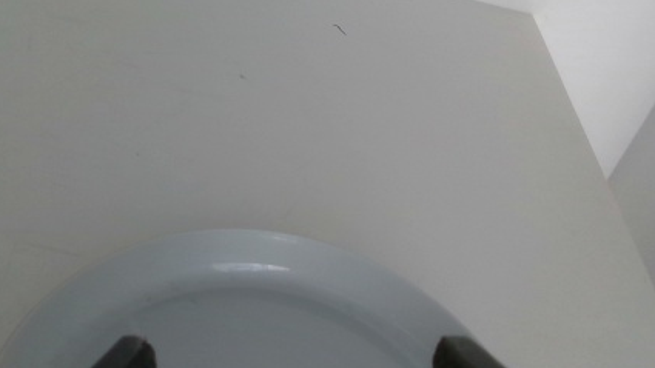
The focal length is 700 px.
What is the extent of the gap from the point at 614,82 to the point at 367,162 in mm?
378

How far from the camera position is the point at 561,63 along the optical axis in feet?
2.182

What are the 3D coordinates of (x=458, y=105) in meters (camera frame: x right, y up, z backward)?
(0.086, 0.052, -0.472)

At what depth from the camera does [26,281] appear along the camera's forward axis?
0.269 meters

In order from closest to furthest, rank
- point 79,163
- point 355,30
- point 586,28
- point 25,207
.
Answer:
point 25,207
point 79,163
point 355,30
point 586,28

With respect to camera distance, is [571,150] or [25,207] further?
[571,150]

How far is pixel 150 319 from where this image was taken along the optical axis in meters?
0.261

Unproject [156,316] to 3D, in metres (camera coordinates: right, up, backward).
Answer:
(-0.066, -0.051, -0.263)

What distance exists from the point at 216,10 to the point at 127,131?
16.1 centimetres

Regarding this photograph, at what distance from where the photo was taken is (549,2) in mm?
627

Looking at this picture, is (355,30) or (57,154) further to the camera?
(355,30)

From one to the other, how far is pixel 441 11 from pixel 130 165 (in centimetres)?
33.6

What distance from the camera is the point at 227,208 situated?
335mm

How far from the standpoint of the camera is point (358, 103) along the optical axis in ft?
1.444

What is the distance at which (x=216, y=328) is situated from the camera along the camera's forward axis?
0.879ft

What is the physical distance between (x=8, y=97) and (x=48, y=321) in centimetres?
16.4

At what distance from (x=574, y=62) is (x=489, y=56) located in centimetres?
16.0

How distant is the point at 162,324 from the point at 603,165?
591 millimetres

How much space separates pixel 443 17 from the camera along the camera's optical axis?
0.576 m

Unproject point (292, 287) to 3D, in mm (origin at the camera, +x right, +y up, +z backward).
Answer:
(-15, -43, -292)

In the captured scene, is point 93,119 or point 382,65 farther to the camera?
point 382,65

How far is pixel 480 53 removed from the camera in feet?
1.771

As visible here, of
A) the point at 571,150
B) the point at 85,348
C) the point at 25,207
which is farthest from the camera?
the point at 571,150
